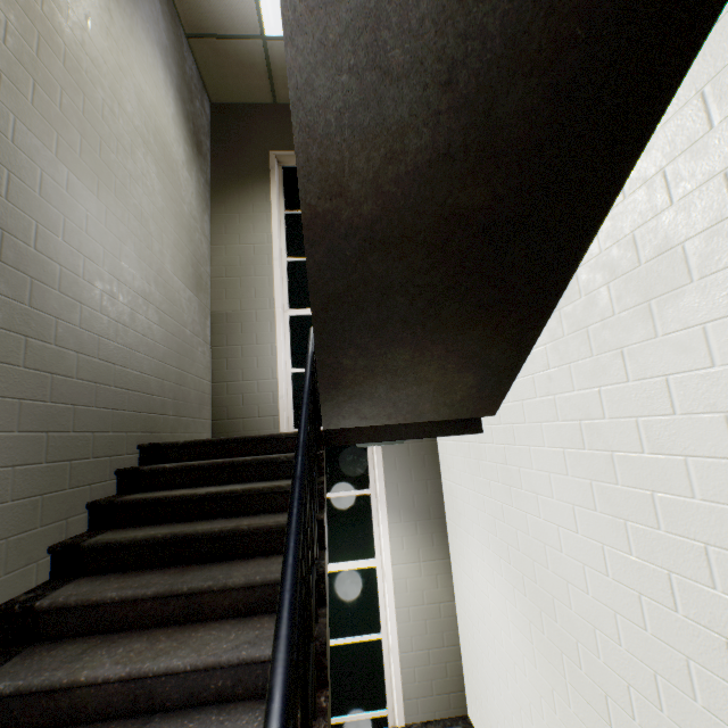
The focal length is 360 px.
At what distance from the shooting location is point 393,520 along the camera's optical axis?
4758mm

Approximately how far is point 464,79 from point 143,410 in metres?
3.19

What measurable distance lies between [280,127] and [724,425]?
644cm

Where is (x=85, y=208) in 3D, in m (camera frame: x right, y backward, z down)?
(-1.90, -2.49, -1.06)

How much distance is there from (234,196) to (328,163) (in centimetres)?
465

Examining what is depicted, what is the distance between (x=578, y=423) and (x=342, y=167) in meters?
1.87

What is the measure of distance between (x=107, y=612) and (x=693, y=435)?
2.69m

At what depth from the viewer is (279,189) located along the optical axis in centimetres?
569

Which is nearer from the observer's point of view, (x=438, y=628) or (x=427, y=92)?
(x=427, y=92)

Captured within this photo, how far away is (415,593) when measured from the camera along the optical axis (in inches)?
182

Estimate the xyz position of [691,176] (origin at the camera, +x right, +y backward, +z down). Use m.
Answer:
(1.25, -1.39, -0.72)

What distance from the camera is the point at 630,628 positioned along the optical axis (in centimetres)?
182

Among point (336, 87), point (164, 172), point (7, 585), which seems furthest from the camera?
point (164, 172)

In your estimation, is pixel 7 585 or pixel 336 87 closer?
pixel 336 87

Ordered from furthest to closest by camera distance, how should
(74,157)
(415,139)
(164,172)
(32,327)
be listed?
(164,172)
(74,157)
(32,327)
(415,139)

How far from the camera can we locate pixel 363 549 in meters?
4.84

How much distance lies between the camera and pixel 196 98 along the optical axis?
5008 mm

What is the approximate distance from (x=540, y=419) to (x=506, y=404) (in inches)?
18.7

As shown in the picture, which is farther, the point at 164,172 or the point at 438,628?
the point at 438,628

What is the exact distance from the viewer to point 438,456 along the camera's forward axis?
4961mm

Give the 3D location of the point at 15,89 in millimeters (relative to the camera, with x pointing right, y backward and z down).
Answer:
(-1875, -1958, -1478)

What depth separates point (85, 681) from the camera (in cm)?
139

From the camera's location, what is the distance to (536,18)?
121 centimetres
